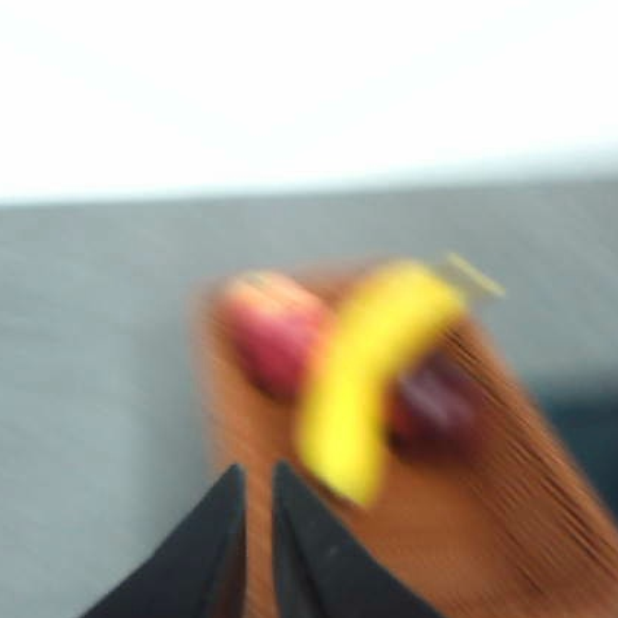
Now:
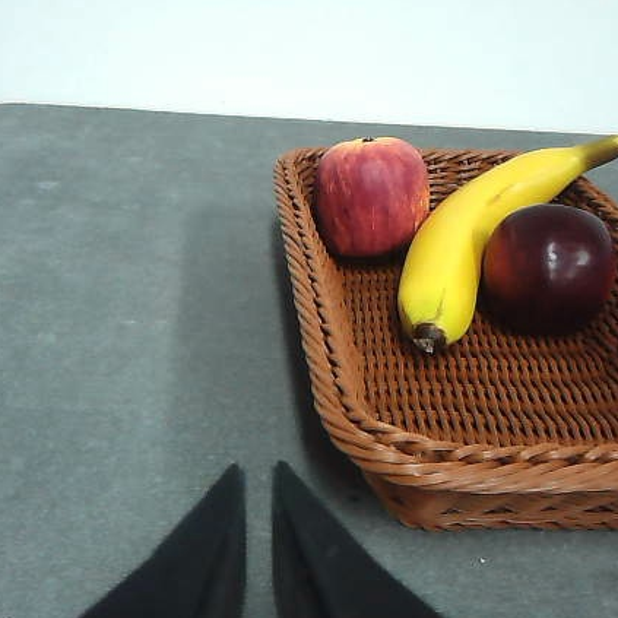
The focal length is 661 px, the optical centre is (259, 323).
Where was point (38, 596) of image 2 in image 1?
out of view
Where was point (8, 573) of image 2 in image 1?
out of view
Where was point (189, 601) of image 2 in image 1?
on the gripper
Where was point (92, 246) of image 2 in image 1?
[51, 375]
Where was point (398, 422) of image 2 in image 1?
hidden
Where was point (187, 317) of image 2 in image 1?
[135, 450]
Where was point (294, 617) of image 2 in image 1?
on the gripper
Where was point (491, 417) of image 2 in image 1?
hidden
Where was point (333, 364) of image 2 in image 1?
hidden
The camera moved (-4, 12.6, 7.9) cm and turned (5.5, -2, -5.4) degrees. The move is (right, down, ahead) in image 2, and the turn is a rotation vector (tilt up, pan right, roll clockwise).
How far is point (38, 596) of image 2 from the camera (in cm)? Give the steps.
Match in image 1: out of view, so can't triangulate
Estimated depth: about 22.4 cm
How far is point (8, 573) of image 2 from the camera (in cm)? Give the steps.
Match in image 1: out of view, so can't triangulate
Estimated depth: about 23.1 cm
